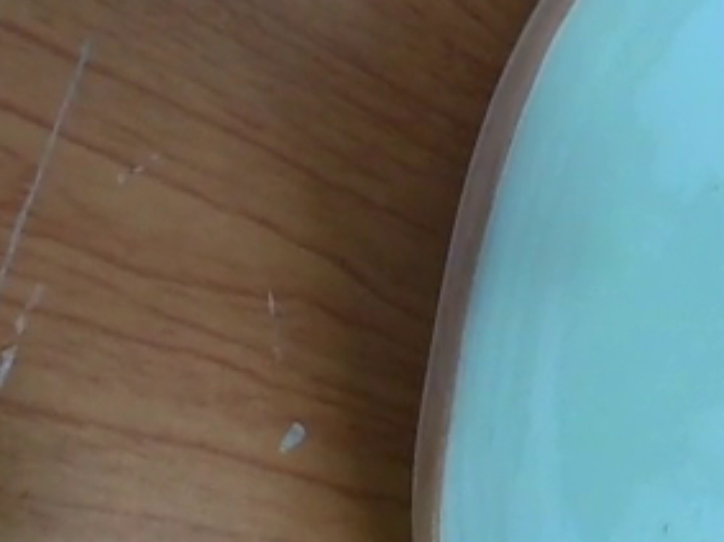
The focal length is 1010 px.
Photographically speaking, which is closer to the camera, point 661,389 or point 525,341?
point 525,341

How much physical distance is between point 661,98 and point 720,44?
0.052 feet

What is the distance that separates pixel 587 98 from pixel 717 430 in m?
0.069

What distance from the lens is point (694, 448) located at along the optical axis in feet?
0.526

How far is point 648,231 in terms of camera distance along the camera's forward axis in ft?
0.488

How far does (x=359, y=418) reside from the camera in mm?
133

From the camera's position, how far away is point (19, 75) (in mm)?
108

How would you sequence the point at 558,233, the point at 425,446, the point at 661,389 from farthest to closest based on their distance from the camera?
1. the point at 661,389
2. the point at 558,233
3. the point at 425,446

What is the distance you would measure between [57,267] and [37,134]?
0.55 inches

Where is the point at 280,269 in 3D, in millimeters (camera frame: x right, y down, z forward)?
(-10, 0, 125)

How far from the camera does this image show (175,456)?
4.73 inches

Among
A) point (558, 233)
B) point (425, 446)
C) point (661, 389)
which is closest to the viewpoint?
point (425, 446)

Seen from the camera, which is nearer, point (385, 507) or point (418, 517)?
point (418, 517)

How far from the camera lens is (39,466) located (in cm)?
11.2

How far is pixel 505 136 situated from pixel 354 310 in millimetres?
33

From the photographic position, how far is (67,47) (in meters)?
0.110

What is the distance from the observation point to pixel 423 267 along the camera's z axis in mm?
136

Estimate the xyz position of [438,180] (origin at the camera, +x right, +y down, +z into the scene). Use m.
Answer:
(0.011, -0.012, 0.136)

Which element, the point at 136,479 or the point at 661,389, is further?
the point at 661,389

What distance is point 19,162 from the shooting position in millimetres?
108

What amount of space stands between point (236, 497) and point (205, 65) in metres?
0.051

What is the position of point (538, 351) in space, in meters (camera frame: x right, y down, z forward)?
(0.024, 0.011, 0.134)
